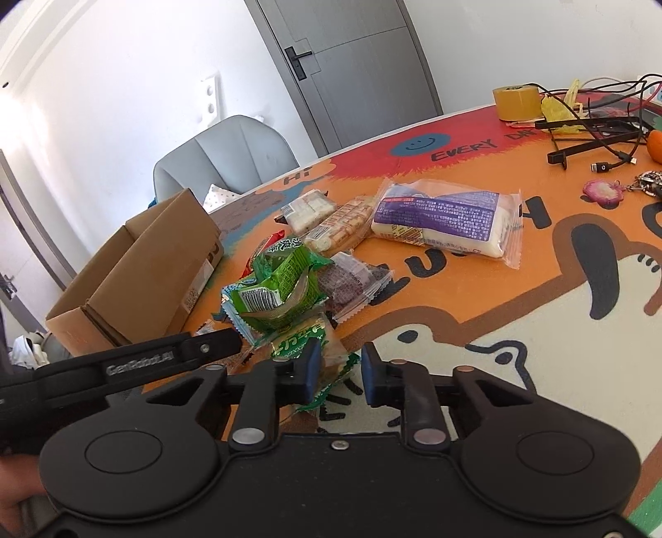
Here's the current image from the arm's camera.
In terms of distance to the camera, which is greater: point (x=449, y=224) or point (x=254, y=222)?
Point (x=254, y=222).

What's the 3D distance point (x=435, y=358) to point (x=562, y=264)?
11.1 centimeters.

i need the depth for point (x=435, y=358)
16.3 centimeters.

Looking at this photo, what's the depth of point (x=286, y=527)?
3.4 centimeters.

How far from point (x=492, y=143) is point (x=254, y=222)?
35.0 centimeters.

With point (x=313, y=286) as zero, what's the depth of point (x=492, y=143)?
14.4 centimeters.

How far back from the lens is point (x=562, y=264)?
16.9 centimeters.

I need the actual distance from point (x=313, y=286) to point (x=449, y=224), not the on-screen one.
10.3 centimeters.

